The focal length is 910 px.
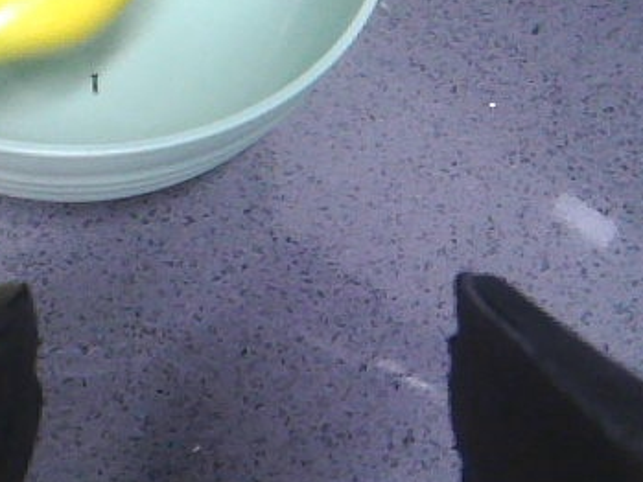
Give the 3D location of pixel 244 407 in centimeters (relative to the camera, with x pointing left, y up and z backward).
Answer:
(2.5, -5.3, -30.2)

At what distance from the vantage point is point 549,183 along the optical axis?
0.37 m

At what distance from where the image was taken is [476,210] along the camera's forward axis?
0.36 m

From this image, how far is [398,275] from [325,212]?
1.37 inches

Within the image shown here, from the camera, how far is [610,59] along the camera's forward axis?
1.338ft

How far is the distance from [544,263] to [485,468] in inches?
9.93

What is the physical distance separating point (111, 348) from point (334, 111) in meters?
0.13

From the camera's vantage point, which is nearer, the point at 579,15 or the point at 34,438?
the point at 34,438

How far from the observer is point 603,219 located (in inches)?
14.57

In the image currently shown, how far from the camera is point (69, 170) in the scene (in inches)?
9.22

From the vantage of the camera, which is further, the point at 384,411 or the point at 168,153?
the point at 384,411

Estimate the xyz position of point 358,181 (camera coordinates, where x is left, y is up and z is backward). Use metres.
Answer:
(-0.014, 0.023, -0.349)

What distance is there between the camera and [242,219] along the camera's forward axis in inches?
12.95

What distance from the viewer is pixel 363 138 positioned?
0.36 m

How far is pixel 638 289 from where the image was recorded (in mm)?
361

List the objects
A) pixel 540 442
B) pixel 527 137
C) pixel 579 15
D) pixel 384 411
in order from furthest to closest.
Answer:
pixel 579 15, pixel 527 137, pixel 384 411, pixel 540 442

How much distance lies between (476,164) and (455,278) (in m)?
0.05

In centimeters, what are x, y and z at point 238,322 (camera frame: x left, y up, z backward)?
(2.8, -2.8, -31.3)

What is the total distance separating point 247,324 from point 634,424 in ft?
0.78

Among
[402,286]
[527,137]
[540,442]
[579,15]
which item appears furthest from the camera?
[579,15]

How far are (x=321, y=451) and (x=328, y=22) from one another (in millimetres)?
137

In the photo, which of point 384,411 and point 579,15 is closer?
point 384,411

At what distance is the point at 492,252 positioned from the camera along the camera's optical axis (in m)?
0.35
